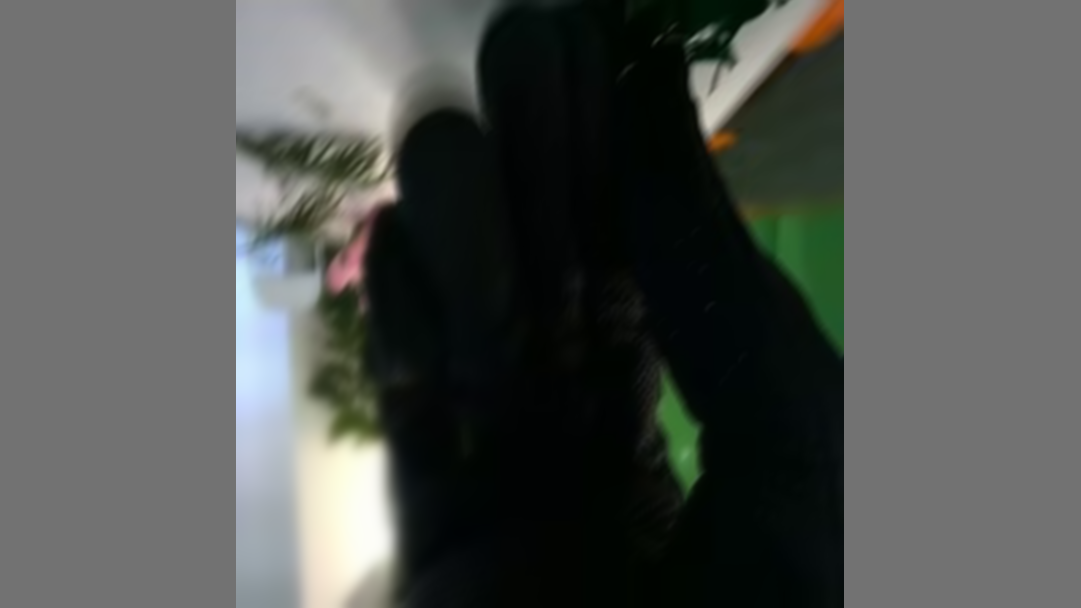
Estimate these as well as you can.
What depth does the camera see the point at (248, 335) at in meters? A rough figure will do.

2.4

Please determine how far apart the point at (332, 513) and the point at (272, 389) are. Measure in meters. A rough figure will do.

0.8

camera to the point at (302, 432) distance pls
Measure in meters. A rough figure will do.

2.5

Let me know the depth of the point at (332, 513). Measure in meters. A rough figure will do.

2.7

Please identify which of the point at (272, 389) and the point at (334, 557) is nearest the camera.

point at (272, 389)

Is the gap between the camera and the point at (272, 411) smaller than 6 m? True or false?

True.

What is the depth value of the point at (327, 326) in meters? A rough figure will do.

2.7

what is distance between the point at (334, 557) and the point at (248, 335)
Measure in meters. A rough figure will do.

1.3

